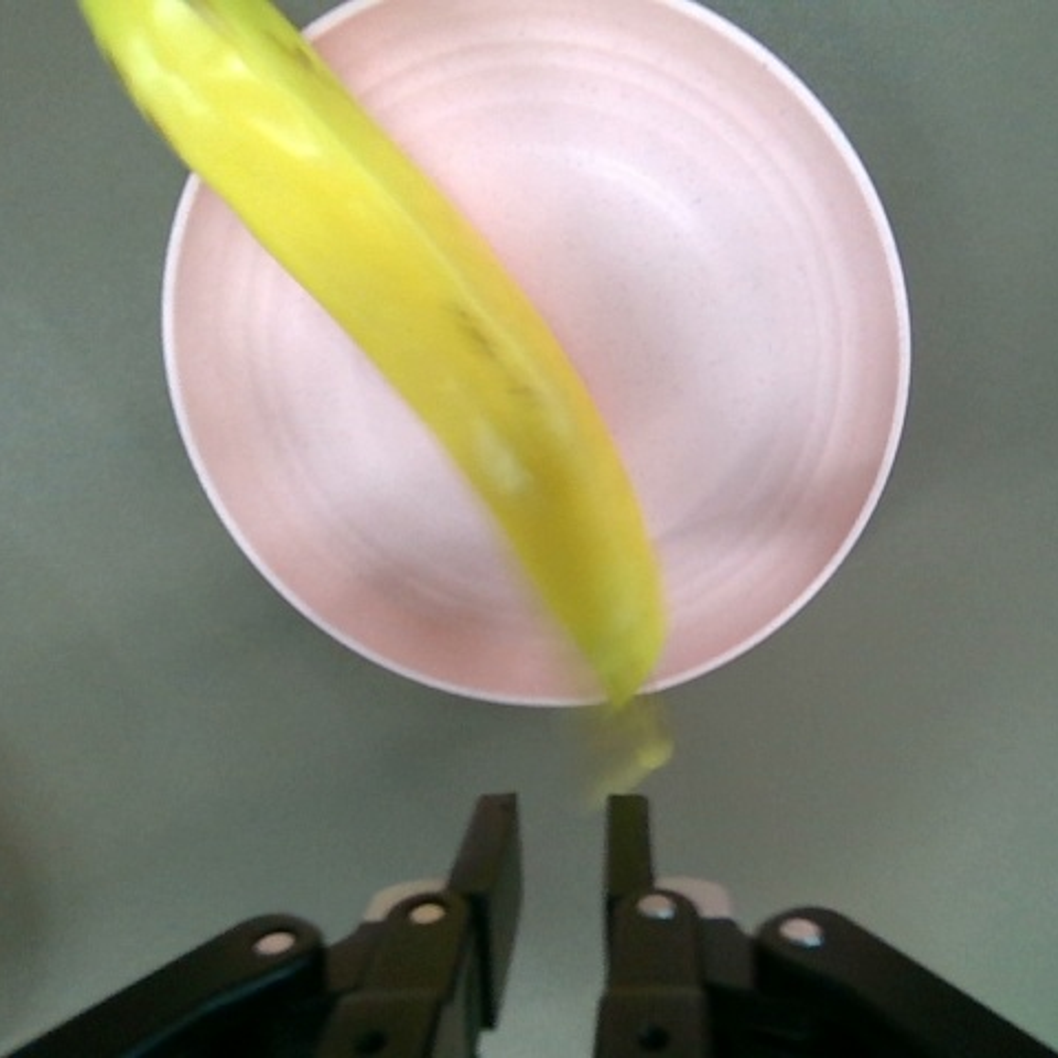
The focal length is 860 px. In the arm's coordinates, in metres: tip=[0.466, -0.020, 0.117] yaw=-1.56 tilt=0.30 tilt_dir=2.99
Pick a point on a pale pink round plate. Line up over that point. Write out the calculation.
Pale pink round plate: pixel (765, 263)
Going straight down, the gripper lands at: (593, 606)
Error right in the image ≈ 0.048 m
Error up in the image ≈ 0.094 m
Image right, in the arm's axes = (cos(yaw), sin(yaw)) = (cos(-1.56), sin(-1.56)) = (0.011, -1.000)
Image up, in the arm's axes = (-sin(yaw), cos(yaw)) = (1.000, 0.011)
Move = error right · image right + error up · image up = 0.048 · (0.011, -1.000) + 0.094 · (1.000, 0.011) = (0.095, -0.047) m
Goal = tip + move = (0.466, -0.020) + (0.095, -0.047) = (0.561, -0.067) m
Length of the move = √(0.095² + (-0.047)²) = 0.106 m
Lined up before the move (within 0.02 m)? 0.106 ≥ 0.02, so no
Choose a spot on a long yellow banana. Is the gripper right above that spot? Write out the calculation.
Long yellow banana: pixel (439, 342)
Going straight down, the gripper lands at: (593, 606)
Error right in the image ≈ -0.028 m
Error up in the image ≈ 0.085 m
Image right, in the arm's axes = (cos(yaw), sin(yaw)) = (cos(-1.56), sin(-1.56)) = (0.011, -1.000)
Image up, in the arm's axes = (-sin(yaw), cos(yaw)) = (1.000, 0.011)
Move = error right · image right + error up · image up = -0.028 · (0.011, -1.000) + 0.085 · (1.000, 0.011) = (0.085, 0.029) m
Goal = tip + move = (0.466, -0.020) + (0.085, 0.029) = (0.551, 0.009) m
Length of the move = √(0.085² + 0.029²) = 0.090 m
Lined up (within 0.02 m)? 0.090 ≥ 0.02, so no
